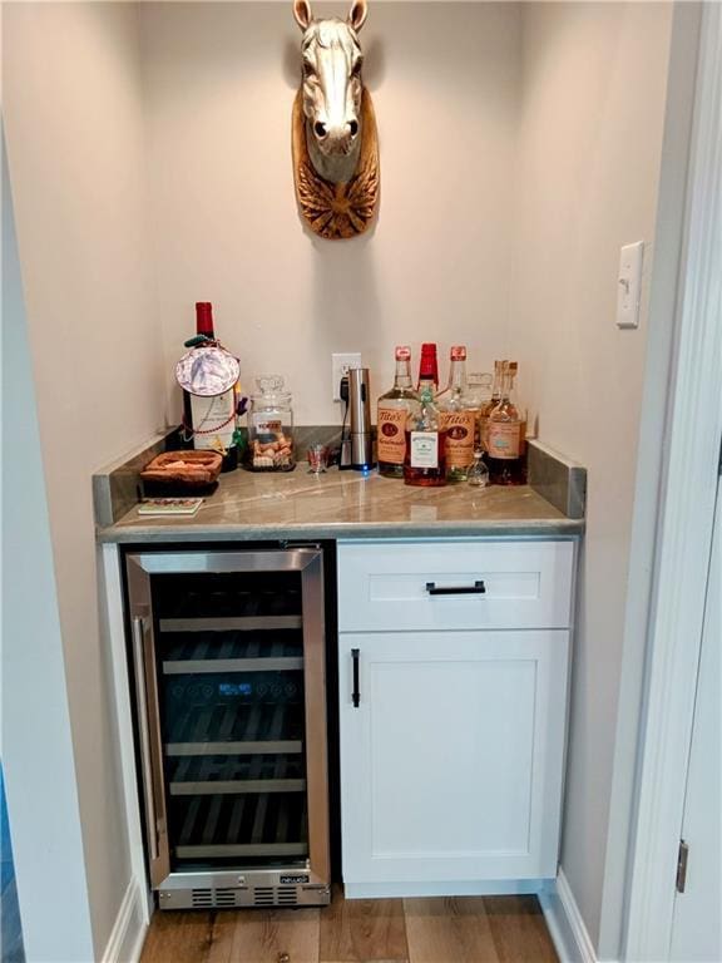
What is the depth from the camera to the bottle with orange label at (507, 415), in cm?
152.4
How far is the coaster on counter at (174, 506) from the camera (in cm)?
133.9
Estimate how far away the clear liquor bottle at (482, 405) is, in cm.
176.6
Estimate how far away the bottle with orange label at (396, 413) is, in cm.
161.1
